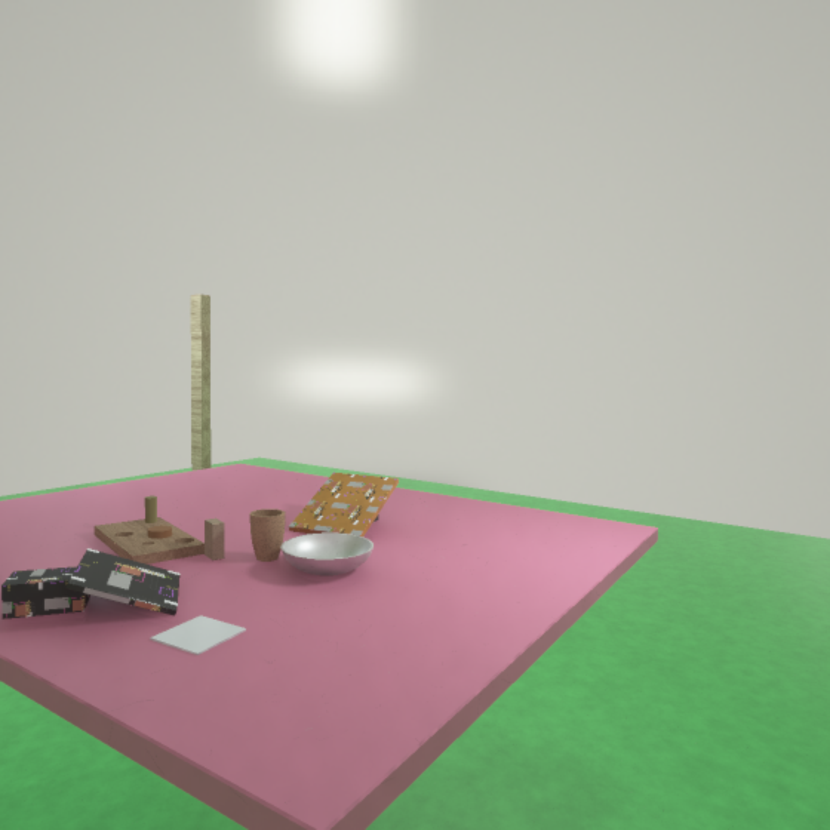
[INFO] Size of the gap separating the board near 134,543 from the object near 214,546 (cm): 1 cm
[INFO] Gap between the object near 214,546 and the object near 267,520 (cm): 4 cm
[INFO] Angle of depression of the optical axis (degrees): 5°
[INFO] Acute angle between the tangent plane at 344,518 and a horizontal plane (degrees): 23°
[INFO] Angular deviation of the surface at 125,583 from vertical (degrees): 69°
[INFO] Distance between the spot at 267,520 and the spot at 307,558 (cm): 12 cm
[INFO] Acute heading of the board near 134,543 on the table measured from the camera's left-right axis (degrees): 50°
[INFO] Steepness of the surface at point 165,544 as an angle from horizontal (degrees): 4°
